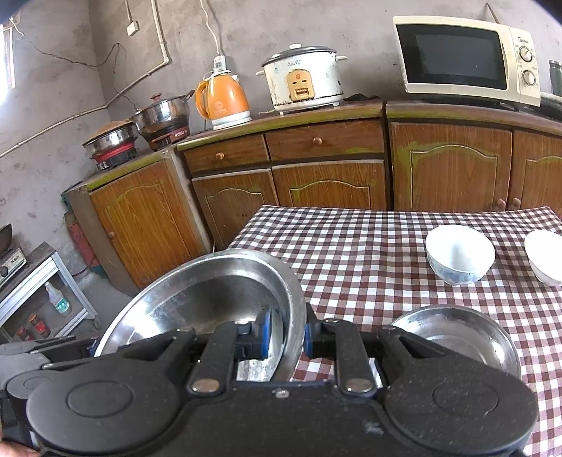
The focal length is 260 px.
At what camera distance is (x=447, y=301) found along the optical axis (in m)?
0.354

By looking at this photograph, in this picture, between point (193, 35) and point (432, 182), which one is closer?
point (432, 182)

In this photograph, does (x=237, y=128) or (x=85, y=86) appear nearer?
(x=237, y=128)

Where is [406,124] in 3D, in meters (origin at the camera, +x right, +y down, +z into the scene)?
(0.334, -0.325, 0.589)

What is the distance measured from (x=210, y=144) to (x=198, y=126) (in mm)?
453

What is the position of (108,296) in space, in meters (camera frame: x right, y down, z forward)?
(-1.081, 0.315, 1.344)

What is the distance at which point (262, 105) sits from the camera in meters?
1.191

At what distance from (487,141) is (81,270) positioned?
2.138 meters

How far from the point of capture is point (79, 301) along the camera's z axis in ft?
3.521

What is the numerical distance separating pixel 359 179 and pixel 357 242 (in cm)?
29.8

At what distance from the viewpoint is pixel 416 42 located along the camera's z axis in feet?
1.602

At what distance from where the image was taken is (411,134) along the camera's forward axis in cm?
59.8

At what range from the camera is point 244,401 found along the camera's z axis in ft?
0.168

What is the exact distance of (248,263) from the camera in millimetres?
170

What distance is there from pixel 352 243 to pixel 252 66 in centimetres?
108.6

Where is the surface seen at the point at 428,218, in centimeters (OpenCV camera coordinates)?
(35.6, -6.8, 56.4)

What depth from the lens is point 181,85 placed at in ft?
4.171

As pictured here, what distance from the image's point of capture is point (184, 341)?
0.260ft

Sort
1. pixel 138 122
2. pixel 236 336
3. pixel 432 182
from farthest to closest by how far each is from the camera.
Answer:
pixel 138 122, pixel 432 182, pixel 236 336

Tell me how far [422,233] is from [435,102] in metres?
0.452

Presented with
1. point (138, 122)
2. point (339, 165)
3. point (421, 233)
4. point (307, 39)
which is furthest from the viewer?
point (138, 122)

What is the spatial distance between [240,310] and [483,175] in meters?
0.745

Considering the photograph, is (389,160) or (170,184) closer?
(389,160)
